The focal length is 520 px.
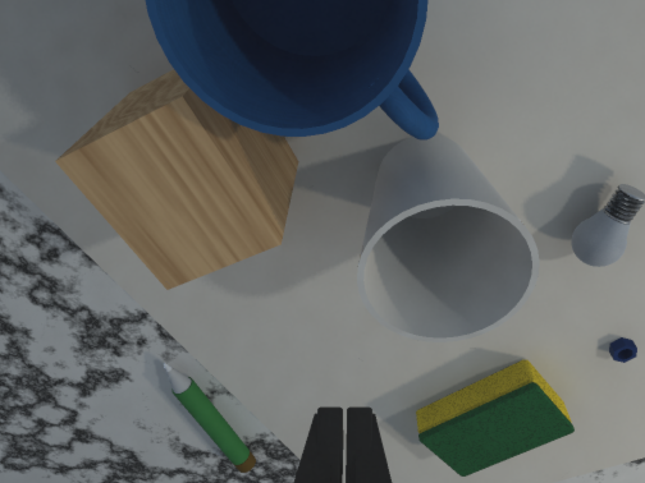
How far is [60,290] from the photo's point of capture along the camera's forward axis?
0.370 meters

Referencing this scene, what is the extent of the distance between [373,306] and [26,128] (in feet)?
0.716

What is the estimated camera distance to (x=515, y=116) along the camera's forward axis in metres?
0.281

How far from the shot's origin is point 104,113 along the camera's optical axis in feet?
0.967

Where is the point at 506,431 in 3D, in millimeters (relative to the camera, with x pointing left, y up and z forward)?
(-140, -144, 388)

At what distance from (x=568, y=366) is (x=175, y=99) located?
33.9cm

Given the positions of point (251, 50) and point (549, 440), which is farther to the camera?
point (549, 440)

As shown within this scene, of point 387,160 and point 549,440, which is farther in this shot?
point 549,440

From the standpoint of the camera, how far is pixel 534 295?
35.0cm

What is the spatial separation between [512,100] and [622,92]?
0.058m

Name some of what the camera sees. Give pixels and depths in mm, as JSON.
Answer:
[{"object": "sponge", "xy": [494, 419], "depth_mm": 381}, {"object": "marker", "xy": [210, 419], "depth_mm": 418}, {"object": "block", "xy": [183, 180], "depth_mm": 219}, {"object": "mug", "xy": [294, 31], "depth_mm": 260}, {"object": "nut", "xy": [622, 349], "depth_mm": 362}, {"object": "bulb", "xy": [608, 229], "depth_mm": 290}]

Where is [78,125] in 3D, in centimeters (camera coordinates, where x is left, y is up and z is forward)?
(13.4, 6.4, 30.0)

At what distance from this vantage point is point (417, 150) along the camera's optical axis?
268 millimetres

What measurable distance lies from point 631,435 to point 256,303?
0.338m

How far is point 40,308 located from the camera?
380 millimetres

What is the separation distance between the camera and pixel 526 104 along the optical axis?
277mm

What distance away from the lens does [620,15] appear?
0.819ft
